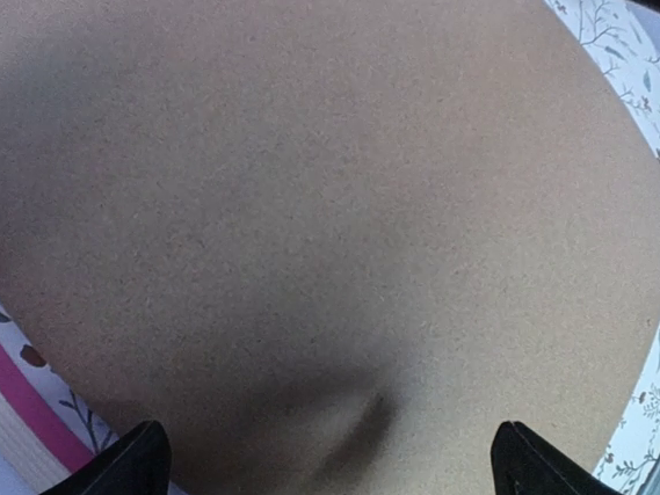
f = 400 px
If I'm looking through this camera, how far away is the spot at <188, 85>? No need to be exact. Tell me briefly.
The spot at <188, 85> is at a depth of 12 centimetres.
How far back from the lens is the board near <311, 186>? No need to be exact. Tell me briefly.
Seen from the camera, the board near <311, 186> lies at a depth of 13 centimetres.
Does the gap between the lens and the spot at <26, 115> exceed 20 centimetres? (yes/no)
no
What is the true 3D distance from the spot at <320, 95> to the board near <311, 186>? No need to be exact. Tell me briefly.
Between the spot at <320, 95> and the board near <311, 186>, the distance is 4 centimetres.
